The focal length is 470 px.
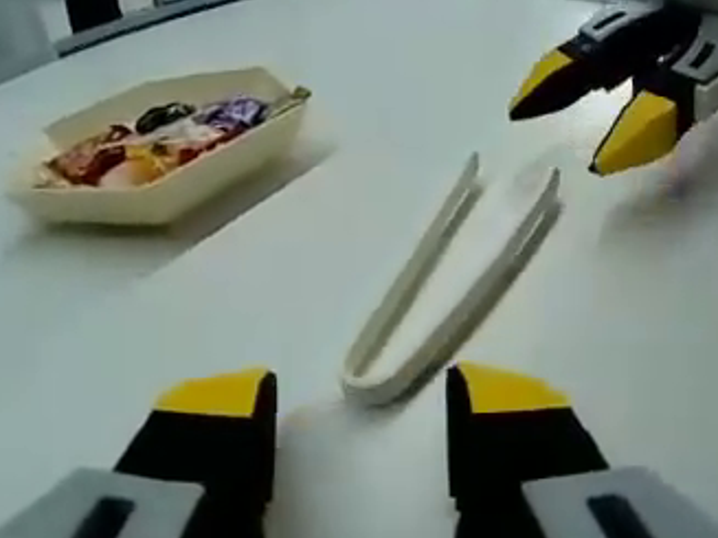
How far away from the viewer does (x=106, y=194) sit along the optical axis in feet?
0.64

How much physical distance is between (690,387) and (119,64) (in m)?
0.79

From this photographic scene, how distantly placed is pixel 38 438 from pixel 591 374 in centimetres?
19.0

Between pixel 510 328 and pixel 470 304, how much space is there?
0.057 ft

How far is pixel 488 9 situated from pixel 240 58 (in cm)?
41.5

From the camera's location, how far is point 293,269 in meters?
0.20

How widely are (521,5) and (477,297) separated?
2.331ft

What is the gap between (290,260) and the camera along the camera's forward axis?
20.3 cm

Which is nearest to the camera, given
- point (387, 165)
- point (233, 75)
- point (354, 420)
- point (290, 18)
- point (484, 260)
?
point (354, 420)

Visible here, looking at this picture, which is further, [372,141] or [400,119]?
[400,119]

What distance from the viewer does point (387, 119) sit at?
1.032 feet

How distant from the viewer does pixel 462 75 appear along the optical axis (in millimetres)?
381

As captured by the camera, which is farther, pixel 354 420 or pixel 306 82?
pixel 306 82

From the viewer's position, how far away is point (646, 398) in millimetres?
125

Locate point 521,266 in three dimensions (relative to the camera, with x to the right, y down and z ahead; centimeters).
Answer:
(6.6, 0.1, 18.3)

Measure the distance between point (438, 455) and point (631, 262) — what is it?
117mm

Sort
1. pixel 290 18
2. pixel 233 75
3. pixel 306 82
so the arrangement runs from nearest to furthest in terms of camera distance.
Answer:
pixel 233 75 < pixel 306 82 < pixel 290 18

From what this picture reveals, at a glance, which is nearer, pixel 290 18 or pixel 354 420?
pixel 354 420

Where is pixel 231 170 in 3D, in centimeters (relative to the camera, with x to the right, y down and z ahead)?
(-6.8, -5.1, 23.5)

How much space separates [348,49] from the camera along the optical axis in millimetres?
496

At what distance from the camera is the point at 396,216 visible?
0.22 meters

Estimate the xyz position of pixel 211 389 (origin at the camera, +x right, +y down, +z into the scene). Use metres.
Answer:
(-0.034, 0.029, 0.103)

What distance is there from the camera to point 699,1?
170 millimetres
